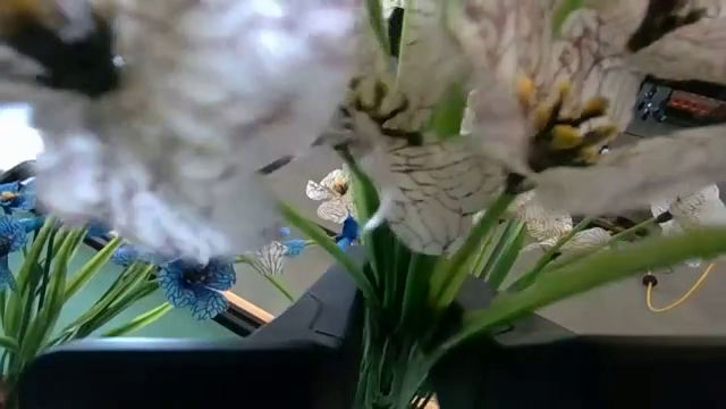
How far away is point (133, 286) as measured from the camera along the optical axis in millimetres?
192

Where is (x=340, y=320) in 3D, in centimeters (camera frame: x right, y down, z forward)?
(-0.4, 2.1, 6.4)

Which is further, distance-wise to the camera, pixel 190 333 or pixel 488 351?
pixel 190 333

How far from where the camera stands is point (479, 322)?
2.51 inches

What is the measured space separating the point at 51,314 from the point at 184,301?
0.395 feet

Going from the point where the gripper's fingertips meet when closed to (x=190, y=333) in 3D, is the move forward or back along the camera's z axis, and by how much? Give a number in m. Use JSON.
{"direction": "forward", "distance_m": 0.288}

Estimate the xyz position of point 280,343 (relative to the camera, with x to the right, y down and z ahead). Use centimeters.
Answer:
(-0.8, 1.4, 3.6)

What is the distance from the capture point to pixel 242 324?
16.00 inches

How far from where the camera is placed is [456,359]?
0.073 meters

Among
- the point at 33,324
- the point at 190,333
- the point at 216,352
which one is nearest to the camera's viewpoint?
the point at 216,352

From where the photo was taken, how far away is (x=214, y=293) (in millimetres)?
142

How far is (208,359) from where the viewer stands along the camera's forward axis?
0.035 metres

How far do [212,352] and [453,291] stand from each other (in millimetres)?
54

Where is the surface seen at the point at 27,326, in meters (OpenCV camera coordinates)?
(-0.178, 0.067, 0.196)

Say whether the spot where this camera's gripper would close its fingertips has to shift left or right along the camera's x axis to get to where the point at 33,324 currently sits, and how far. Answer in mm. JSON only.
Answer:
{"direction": "left", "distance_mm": 186}

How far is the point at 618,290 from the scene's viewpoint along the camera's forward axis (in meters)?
1.946

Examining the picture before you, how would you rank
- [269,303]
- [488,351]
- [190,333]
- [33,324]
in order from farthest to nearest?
[269,303] > [190,333] > [33,324] > [488,351]

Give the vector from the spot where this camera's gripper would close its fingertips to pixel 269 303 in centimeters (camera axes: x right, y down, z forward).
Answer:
(-12.1, 10.4, 33.4)

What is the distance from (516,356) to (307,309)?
0.117ft

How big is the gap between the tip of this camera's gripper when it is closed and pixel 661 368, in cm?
7.5

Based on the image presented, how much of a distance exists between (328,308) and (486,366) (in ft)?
0.094

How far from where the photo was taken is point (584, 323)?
67.55 inches

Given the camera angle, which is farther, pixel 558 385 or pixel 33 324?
pixel 33 324

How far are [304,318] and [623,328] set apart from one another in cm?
216.0

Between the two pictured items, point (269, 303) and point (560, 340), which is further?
point (269, 303)

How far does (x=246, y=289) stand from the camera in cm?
45.6
